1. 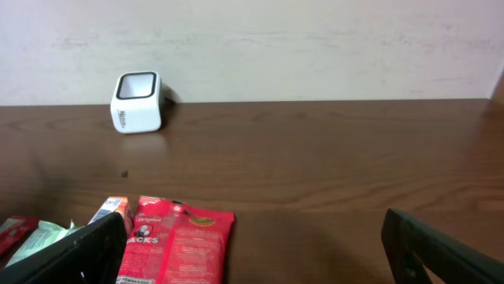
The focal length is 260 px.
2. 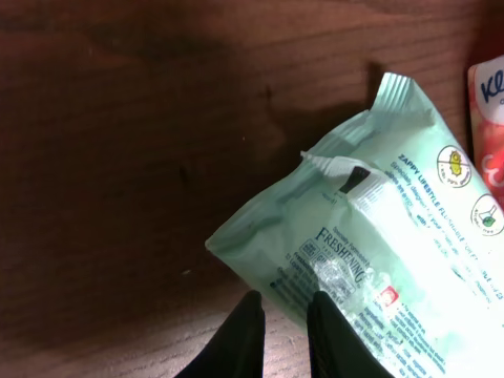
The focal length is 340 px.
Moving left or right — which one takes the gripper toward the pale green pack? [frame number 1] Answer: left
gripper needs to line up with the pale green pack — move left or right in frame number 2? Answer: right
